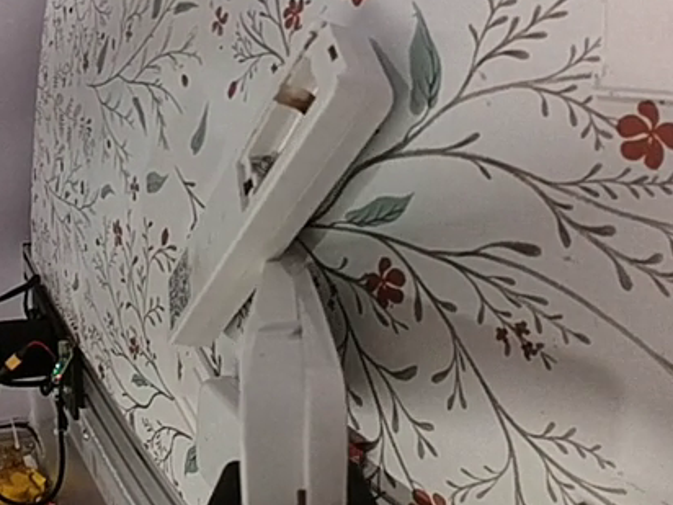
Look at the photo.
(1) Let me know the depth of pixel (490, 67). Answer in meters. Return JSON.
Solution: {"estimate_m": 0.132}
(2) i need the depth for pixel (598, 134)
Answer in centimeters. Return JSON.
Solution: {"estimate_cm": 11.3}
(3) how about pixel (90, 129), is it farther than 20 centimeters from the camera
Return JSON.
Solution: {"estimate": true}
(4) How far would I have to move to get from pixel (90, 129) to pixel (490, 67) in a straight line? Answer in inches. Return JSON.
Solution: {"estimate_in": 13.9}
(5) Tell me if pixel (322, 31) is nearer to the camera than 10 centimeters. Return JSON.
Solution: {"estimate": false}
